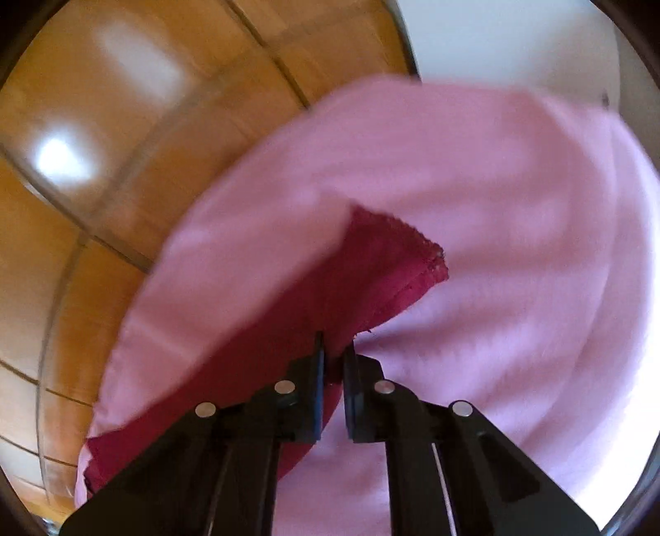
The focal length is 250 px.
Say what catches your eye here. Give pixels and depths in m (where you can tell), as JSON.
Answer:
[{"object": "pink cloth", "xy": [516, 248], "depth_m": 0.121}, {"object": "wooden panels", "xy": [103, 165]}]

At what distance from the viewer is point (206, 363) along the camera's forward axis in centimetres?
19.0

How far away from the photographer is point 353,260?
0.533ft

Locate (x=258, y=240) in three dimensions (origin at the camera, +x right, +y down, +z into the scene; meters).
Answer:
(-0.064, -0.032, 0.225)

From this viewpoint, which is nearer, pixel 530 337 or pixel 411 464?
pixel 411 464

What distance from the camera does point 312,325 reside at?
155 millimetres

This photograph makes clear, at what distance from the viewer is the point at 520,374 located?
93 mm

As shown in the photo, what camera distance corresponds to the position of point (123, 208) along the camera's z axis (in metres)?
0.28

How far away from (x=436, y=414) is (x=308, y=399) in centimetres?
4.3

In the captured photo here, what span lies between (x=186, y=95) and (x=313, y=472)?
0.44 m

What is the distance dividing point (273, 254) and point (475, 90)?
0.30 m

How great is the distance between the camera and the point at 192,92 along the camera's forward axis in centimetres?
25.1

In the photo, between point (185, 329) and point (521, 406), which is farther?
point (185, 329)

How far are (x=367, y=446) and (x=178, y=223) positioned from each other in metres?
0.38

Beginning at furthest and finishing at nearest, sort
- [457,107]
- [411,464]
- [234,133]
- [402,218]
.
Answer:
[234,133], [457,107], [402,218], [411,464]

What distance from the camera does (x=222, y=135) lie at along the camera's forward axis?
32.3cm

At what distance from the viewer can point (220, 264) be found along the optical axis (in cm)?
23.7

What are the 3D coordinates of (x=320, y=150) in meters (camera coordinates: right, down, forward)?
(-0.008, -0.133, 0.249)
